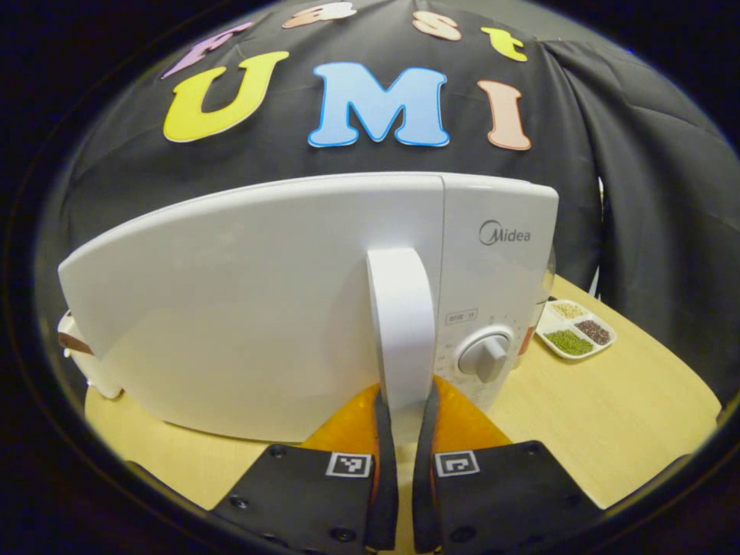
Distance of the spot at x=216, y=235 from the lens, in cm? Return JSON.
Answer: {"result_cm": 9.4}
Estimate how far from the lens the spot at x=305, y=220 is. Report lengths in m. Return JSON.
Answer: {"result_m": 0.097}
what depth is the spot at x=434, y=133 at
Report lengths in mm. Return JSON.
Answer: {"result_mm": 555}
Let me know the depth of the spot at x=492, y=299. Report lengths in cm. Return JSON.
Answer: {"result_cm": 12.6}
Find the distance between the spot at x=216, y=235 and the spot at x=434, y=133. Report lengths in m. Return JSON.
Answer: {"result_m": 0.673}
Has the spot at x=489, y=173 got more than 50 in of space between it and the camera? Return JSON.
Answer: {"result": false}
